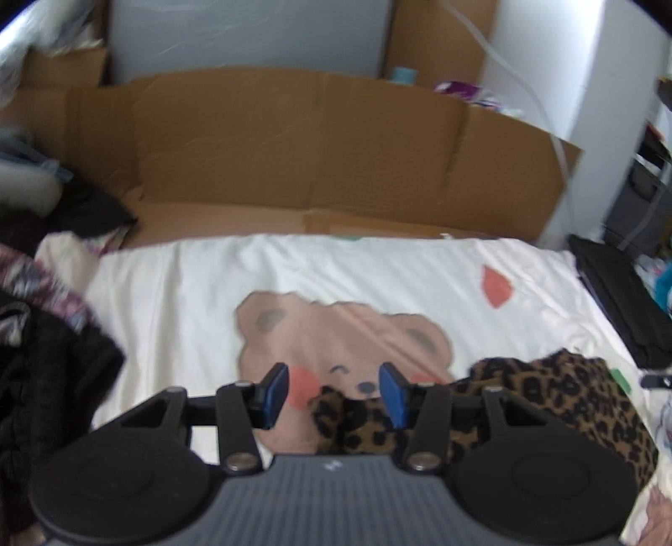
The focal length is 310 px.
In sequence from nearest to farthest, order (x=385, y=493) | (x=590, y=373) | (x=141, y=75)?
1. (x=385, y=493)
2. (x=590, y=373)
3. (x=141, y=75)

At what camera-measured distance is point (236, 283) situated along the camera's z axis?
30.6 cm

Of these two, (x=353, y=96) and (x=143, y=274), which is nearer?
(x=143, y=274)

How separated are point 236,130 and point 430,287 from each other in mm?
342

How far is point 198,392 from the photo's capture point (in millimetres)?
215

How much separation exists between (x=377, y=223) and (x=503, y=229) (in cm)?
23.9

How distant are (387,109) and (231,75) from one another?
0.725ft

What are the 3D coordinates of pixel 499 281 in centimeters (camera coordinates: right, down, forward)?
(22.7, -1.9, 38.2)

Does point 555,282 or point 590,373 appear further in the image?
point 555,282

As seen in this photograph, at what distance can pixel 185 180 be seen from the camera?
43.3cm

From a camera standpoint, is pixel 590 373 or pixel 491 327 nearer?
pixel 590 373

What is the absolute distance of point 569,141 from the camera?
1.191 feet

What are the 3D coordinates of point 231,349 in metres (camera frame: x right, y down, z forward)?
(-0.085, 0.045, 0.250)

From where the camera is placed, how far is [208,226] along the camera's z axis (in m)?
0.417

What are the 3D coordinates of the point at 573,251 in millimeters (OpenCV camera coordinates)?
(459, -83, 460)

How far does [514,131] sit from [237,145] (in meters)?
0.412

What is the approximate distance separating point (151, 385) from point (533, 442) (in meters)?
0.241

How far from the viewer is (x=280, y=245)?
1.199 ft

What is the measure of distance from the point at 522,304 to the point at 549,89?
41.5 cm

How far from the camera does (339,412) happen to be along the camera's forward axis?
0.685 feet

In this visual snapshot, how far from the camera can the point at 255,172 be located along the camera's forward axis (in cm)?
43.4

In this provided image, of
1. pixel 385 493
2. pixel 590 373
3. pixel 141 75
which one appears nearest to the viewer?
pixel 385 493

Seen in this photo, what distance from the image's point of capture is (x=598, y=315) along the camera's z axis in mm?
360
